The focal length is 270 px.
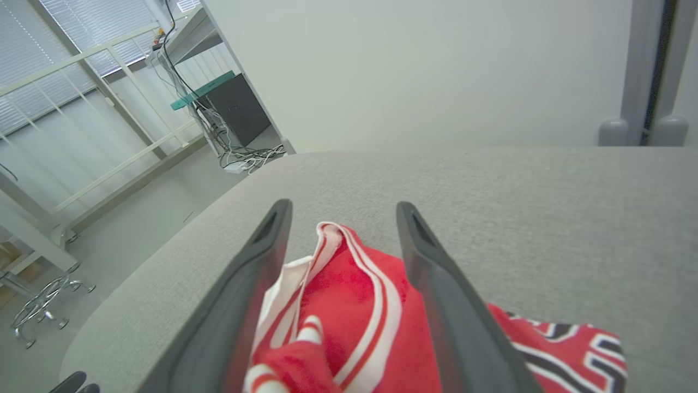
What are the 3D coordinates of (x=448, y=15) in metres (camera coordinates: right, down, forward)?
(0.180, -0.317, 0.473)

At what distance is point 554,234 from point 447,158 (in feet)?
0.538

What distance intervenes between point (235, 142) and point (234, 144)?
17 millimetres

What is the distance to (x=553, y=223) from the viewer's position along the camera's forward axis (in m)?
0.202

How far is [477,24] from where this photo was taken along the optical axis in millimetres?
457

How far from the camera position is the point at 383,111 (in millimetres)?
692

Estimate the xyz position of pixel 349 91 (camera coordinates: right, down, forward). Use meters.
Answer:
(0.005, -0.268, 0.711)

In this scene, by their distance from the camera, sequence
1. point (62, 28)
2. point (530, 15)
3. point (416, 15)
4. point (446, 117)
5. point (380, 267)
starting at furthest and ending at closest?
1. point (62, 28)
2. point (446, 117)
3. point (416, 15)
4. point (530, 15)
5. point (380, 267)

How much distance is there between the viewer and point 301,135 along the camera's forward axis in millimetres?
964

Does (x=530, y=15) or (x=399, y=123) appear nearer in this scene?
(x=530, y=15)

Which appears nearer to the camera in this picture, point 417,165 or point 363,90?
point 417,165

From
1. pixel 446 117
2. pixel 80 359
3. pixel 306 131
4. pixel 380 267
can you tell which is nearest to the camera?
pixel 380 267

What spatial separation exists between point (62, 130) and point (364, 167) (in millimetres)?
3355

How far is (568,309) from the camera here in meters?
0.152

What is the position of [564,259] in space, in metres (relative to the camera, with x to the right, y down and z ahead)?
(0.146, 0.045, 0.177)

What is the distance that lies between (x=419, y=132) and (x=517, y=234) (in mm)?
501

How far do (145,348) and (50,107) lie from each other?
3.405m

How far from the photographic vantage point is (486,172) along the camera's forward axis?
288 millimetres

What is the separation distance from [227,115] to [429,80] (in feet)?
4.511

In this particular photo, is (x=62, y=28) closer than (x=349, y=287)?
No

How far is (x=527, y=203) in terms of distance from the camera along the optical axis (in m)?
0.229

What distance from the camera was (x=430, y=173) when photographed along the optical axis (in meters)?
0.323

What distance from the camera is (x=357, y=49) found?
0.617m
